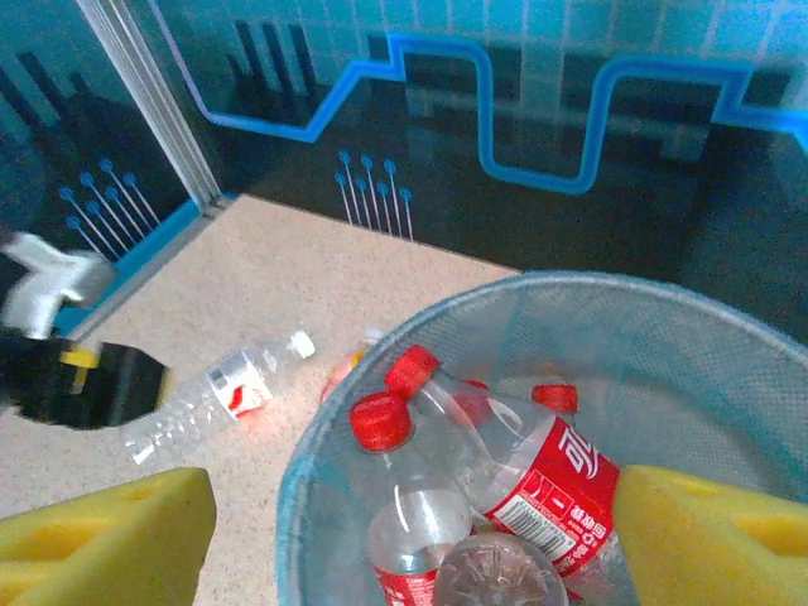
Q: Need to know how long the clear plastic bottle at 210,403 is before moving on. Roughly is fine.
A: 23 cm
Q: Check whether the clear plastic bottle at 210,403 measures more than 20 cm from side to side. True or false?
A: False
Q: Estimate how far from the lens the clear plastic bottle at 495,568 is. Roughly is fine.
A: 22 cm
